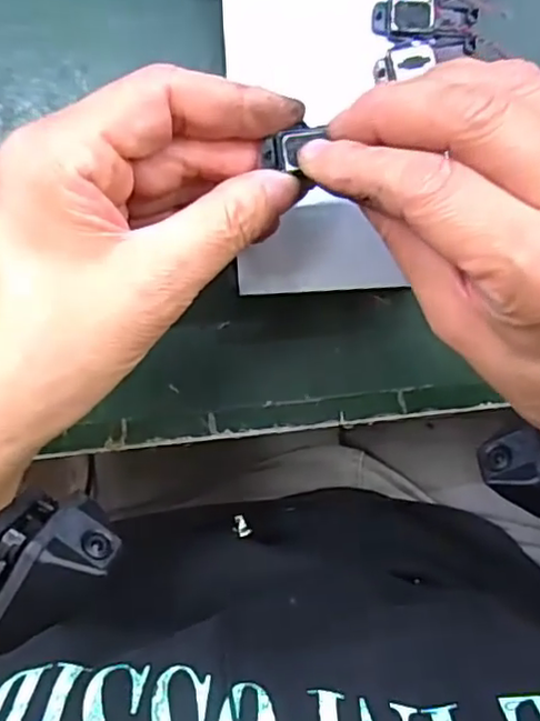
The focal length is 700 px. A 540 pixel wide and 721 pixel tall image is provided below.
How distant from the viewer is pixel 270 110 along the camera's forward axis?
0.21m

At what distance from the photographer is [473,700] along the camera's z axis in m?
0.23

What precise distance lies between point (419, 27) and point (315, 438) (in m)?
0.28

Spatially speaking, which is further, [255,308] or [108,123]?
[255,308]

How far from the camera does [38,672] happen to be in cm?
22.8

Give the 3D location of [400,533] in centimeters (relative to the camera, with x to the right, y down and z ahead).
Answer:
(6.9, 9.2, 37.4)

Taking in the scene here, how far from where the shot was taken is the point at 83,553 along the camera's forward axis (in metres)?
0.24

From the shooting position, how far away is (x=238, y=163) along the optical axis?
223 millimetres

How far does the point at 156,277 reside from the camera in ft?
0.65

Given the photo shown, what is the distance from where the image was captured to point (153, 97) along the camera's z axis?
0.20 metres

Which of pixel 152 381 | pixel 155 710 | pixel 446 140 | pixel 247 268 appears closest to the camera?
pixel 446 140

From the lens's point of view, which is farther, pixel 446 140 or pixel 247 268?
pixel 247 268

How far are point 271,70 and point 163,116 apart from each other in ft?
0.27

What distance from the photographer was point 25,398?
195 mm

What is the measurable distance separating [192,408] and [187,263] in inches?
4.47

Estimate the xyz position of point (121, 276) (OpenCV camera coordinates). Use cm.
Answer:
(-4.2, -2.4, 19.6)

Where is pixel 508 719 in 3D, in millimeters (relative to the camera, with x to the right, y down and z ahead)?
(73, 111, 218)

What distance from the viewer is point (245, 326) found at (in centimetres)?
30.8

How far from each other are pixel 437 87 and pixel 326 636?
0.19m

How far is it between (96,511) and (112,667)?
0.05 meters

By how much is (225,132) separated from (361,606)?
0.641 ft

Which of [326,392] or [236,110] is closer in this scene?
[236,110]

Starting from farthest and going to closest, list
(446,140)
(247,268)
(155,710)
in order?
(247,268), (155,710), (446,140)
